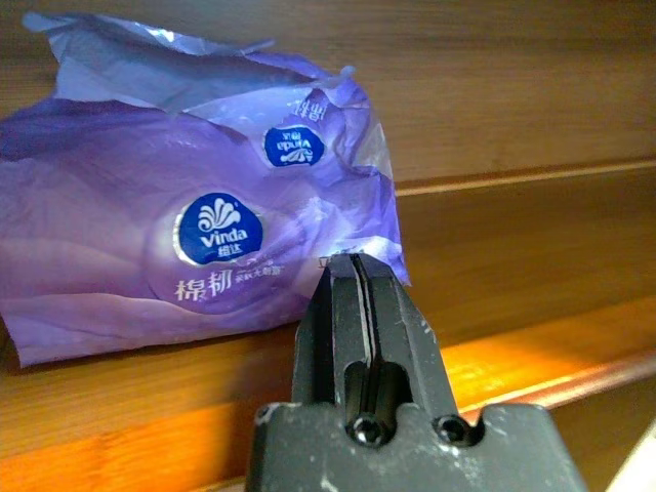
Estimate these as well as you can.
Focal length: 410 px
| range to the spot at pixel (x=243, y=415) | 0.096 meters |
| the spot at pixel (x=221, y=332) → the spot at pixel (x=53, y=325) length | 0.043 meters |
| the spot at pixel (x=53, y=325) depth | 0.104 meters |
